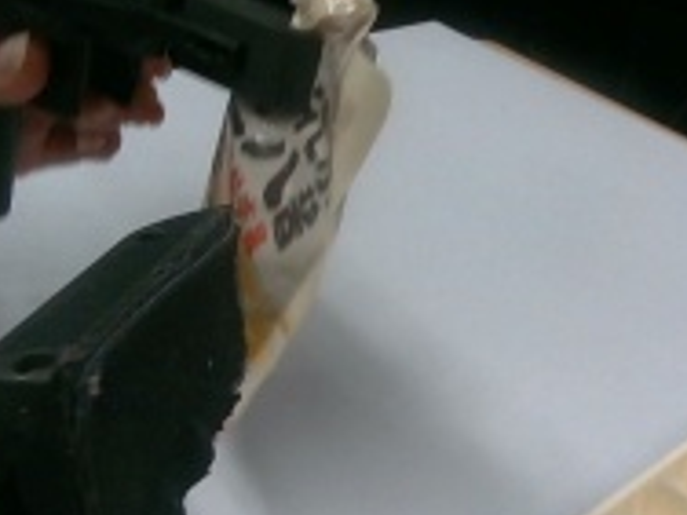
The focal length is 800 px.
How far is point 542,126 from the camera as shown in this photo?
0.587m

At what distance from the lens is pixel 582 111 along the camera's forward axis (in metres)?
0.615

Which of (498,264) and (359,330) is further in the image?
(498,264)

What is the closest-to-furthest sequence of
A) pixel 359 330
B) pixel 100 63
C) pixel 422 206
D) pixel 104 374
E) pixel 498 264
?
pixel 104 374
pixel 100 63
pixel 359 330
pixel 498 264
pixel 422 206

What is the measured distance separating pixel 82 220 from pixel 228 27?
27.5cm

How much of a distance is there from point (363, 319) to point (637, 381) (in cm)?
13.7

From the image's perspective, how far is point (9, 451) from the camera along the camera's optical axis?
6.9cm

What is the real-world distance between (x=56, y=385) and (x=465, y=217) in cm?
42.6

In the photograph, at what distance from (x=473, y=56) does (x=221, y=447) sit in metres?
0.473

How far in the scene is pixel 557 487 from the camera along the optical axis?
0.315 metres

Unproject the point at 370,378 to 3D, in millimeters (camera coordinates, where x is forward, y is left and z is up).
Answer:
(369, -14, -55)

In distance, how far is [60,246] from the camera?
45.0 cm

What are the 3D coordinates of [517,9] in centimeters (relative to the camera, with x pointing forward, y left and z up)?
(171.8, -38.8, 55.7)

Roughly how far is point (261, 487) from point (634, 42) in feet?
5.152

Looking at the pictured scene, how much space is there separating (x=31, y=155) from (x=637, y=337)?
283 millimetres

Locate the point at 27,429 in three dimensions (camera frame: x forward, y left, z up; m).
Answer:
(0.067, 0.024, -0.013)

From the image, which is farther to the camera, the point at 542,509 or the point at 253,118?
the point at 542,509

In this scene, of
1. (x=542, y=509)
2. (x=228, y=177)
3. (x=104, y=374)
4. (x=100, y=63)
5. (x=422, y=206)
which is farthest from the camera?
(x=422, y=206)

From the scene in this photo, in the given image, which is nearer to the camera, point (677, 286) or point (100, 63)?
point (100, 63)

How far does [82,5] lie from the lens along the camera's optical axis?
21.8 centimetres

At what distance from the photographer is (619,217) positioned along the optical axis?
1.583 ft

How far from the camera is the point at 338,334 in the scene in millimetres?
392

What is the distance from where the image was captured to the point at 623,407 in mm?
350
